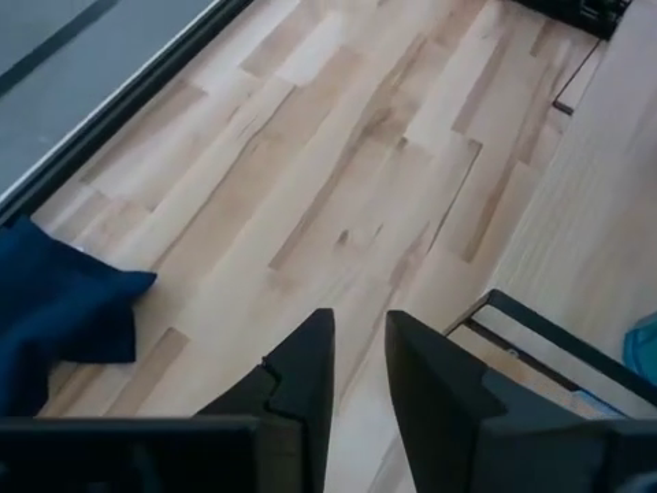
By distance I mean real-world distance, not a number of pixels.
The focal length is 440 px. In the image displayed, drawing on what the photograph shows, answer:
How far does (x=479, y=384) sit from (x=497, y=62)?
625mm

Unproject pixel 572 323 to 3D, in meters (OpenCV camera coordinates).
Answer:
(0.156, 0.049, 0.283)

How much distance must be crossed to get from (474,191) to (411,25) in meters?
0.27

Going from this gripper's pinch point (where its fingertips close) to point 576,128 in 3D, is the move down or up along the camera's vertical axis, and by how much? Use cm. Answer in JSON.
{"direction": "up", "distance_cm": 11.6}

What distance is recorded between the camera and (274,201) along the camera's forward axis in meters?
0.47

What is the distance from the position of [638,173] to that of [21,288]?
0.52 metres

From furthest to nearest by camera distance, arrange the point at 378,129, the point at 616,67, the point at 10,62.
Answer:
the point at 10,62, the point at 378,129, the point at 616,67

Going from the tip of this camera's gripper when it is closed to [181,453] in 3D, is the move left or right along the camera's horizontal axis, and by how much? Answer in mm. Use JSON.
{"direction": "left", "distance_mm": 20}

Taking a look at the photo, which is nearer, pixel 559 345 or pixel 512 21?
pixel 559 345

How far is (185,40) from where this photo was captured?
1.784 ft

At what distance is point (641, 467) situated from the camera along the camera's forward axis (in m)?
0.04

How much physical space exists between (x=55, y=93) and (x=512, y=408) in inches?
77.47

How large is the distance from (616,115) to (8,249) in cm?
53.6

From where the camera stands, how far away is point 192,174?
0.47 metres

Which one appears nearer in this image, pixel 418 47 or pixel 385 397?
pixel 385 397

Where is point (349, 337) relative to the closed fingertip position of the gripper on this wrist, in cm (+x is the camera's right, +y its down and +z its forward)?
(1.1, 6.5, 30.6)

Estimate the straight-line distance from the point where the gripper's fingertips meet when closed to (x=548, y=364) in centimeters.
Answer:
20.0

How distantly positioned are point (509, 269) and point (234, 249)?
0.852 feet

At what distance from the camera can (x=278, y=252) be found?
0.45 meters

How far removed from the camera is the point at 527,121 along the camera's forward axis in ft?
1.81

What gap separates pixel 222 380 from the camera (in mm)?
388

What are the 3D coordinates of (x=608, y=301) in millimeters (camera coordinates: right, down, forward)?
(185, 37, 293)

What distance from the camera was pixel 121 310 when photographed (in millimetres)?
374

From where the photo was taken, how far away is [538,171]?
521 mm

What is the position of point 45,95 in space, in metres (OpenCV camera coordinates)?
(-1.048, -0.561, 1.616)

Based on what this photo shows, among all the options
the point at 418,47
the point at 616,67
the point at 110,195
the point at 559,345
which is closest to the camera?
the point at 559,345

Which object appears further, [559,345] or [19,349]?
[19,349]
